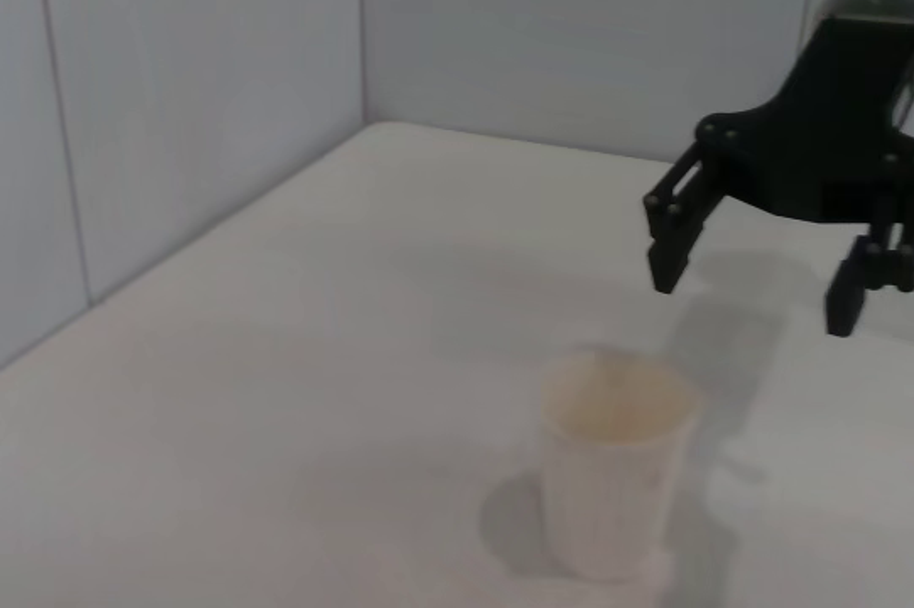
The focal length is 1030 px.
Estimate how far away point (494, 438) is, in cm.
54.7
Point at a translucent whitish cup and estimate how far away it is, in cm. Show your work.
Position in the image: (620, 412)
Opposite edges: (570, 570), (633, 356)
Span in the image = sqrt((633 - 570)^2 + (570 - 356)^2) = 223 px
Physical span ≈ 9.8 cm
Distance = focal length * physical span / span in the image = 1030 * 9.8 / 223 = 45.3 cm
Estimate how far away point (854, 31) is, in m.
0.43
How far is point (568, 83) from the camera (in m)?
0.94
